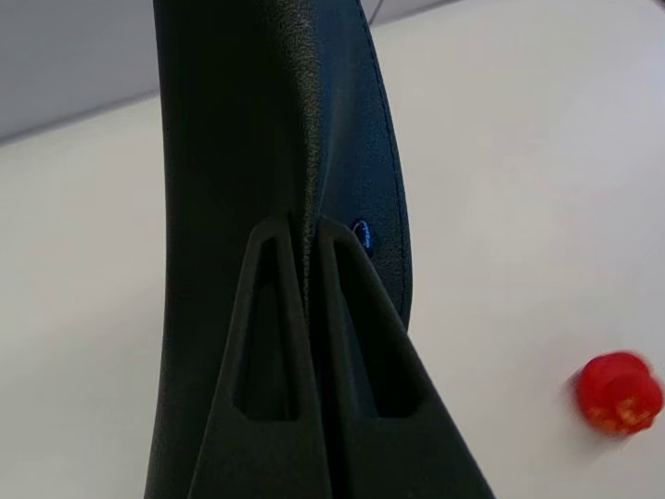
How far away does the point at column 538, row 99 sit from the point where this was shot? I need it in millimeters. 536 millimeters or so.
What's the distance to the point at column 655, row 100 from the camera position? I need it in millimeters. I'd estimate 592 millimeters.
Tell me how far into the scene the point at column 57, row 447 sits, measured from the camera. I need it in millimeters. Roughly 266 millimeters from the viewpoint.
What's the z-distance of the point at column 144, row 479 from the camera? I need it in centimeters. The point at column 144, row 479 sits about 27.2 centimeters away.
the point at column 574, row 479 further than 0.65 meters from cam no
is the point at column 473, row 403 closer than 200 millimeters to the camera no
